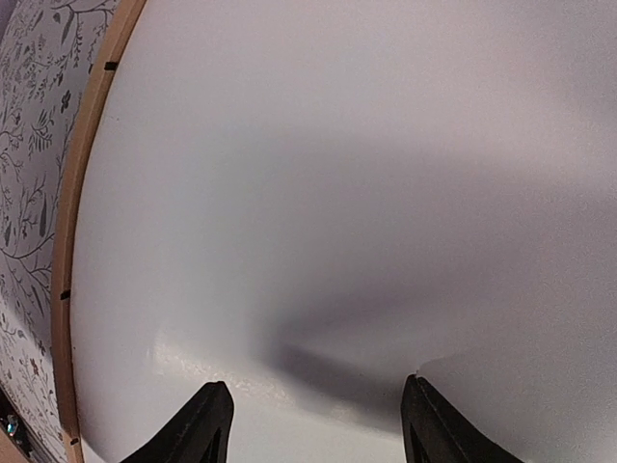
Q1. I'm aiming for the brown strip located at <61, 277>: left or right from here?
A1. Left, no doubt.

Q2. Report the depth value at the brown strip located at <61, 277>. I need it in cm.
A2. The camera is 14.3 centimeters from the brown strip located at <61, 277>.

